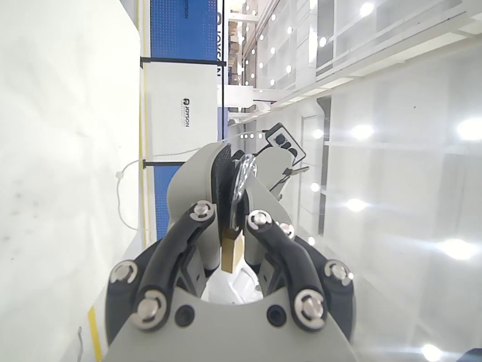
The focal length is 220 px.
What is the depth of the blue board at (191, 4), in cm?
272.5
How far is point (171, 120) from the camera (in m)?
2.981
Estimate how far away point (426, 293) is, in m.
4.488
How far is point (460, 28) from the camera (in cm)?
317.0
